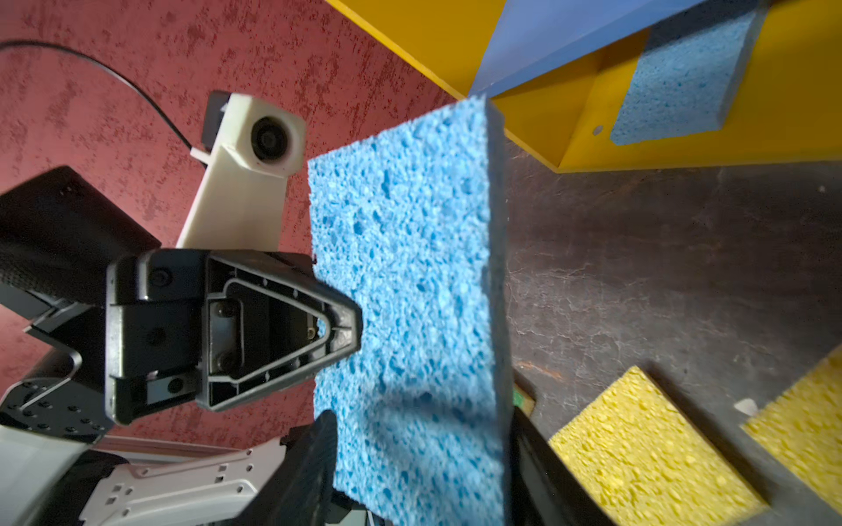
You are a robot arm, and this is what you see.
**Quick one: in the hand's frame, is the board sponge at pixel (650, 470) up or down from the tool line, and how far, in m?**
down by 0.099 m

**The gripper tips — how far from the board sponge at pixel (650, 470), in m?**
0.178 m

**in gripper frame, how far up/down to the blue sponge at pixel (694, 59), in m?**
up by 0.111 m

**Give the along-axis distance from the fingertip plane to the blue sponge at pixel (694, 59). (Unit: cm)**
19.6 cm

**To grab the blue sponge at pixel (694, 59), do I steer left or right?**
right

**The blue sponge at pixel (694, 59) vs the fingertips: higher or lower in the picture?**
higher

